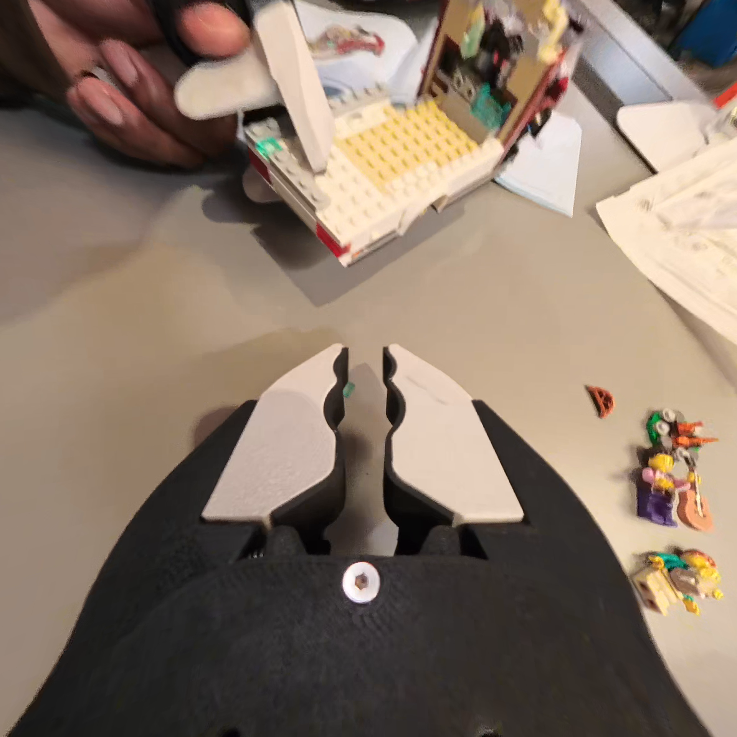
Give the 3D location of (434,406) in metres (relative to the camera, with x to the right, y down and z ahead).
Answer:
(0.020, 0.011, 0.092)

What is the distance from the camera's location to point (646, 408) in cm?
20.3

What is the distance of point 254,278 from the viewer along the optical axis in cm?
18.8

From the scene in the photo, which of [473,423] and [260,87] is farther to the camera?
[260,87]

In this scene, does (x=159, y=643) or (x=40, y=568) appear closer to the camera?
(x=159, y=643)

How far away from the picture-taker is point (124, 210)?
18.9cm

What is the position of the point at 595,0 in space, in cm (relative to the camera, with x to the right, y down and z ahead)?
(30.9, -50.0, 42.1)

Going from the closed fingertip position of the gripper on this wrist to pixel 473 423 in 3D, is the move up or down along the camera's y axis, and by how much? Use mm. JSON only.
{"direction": "down", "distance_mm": 24}

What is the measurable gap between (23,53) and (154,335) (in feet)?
0.507

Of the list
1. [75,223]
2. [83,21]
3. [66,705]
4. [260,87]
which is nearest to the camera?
[66,705]

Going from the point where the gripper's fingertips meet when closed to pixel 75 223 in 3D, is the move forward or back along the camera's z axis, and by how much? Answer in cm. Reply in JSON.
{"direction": "forward", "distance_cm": 3.6}

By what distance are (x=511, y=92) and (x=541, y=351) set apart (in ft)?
0.462

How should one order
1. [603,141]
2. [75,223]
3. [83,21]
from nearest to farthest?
[83,21], [75,223], [603,141]

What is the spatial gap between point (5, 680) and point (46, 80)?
277 mm

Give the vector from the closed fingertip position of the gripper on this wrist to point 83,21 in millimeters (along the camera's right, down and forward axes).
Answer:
(-132, -154, 0)

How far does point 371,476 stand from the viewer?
0.159 metres

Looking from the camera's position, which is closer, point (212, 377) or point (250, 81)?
point (250, 81)

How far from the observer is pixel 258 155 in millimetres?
133

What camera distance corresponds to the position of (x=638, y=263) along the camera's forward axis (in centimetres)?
24.9

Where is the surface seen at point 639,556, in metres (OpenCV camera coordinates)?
(0.147, 0.102, 0.168)

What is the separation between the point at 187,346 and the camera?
6.56 inches

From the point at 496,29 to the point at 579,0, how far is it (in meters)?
0.491

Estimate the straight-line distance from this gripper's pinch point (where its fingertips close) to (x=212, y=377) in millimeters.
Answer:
85

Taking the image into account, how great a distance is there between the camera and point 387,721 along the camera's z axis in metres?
0.037

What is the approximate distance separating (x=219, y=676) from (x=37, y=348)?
191mm

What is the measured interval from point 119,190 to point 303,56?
15.1cm

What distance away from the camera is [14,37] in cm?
15.1
